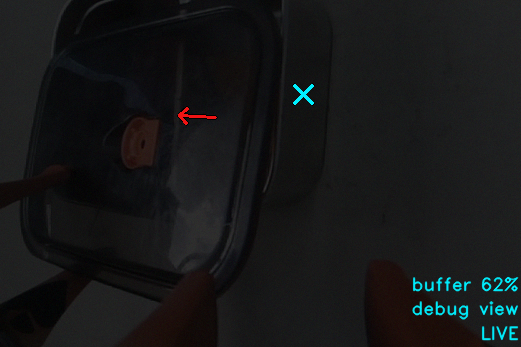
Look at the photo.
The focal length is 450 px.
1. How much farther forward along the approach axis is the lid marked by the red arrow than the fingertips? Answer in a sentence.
Along the gripper's pointing direction, the lid marked by the red arrow lies ahead of the fingertips by 12.8 centimeters.
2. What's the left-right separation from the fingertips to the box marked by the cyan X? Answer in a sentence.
The side-to-side move that centers the gripper on the box marked by the cyan X is 0.8 centimeters right.
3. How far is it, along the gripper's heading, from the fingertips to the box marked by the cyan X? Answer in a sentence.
To be level with the box marked by the cyan X, the gripper must still advance 14.7 centimeters.
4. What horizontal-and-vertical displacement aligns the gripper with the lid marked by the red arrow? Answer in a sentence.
The sideways and vertical offset from the gripper's axis to the lid marked by the red arrow is 5.6 centimeters left and 2.2 centimeters up.
